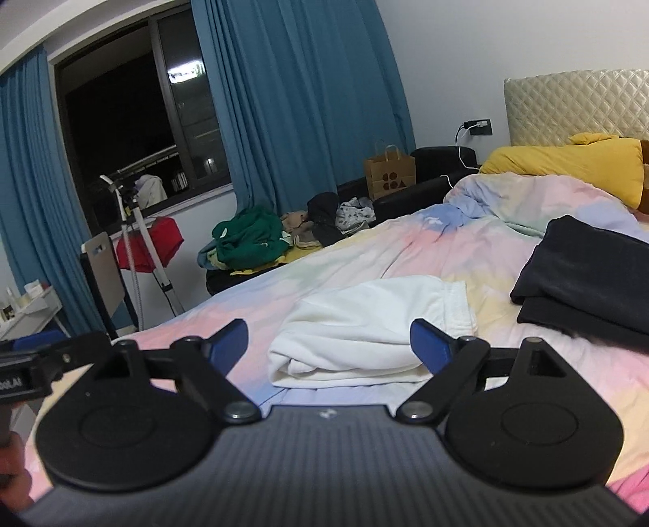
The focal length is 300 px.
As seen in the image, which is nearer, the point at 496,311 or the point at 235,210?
the point at 496,311

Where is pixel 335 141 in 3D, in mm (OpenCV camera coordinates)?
(30, -736, 1887)

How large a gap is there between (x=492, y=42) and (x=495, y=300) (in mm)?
1318

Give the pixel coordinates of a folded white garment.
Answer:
(365, 332)

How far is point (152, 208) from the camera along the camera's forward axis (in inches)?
68.66

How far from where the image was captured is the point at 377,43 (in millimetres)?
1751

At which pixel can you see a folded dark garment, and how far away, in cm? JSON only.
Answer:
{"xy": [588, 275], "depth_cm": 38.0}

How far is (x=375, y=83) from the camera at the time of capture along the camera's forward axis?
6.056ft

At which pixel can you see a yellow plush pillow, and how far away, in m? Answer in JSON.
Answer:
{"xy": [567, 166], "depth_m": 0.736}

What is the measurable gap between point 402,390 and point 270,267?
117.2 centimetres

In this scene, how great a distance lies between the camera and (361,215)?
5.529 feet

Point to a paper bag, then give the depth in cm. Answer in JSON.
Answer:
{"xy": [389, 170], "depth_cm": 178.5}

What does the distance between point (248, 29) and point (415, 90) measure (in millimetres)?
1177

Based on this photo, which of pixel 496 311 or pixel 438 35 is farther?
pixel 438 35

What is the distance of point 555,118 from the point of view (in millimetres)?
839

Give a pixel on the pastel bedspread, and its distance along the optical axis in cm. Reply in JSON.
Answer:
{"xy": [466, 251], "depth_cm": 70.1}

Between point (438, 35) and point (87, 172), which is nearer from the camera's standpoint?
point (438, 35)

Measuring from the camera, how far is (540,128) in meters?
0.929

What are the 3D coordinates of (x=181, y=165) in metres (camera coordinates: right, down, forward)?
(-1.013, -0.600, 1.817)

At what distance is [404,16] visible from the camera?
1474 mm

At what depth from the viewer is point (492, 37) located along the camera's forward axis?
3.348ft

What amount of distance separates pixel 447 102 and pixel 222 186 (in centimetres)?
149.3
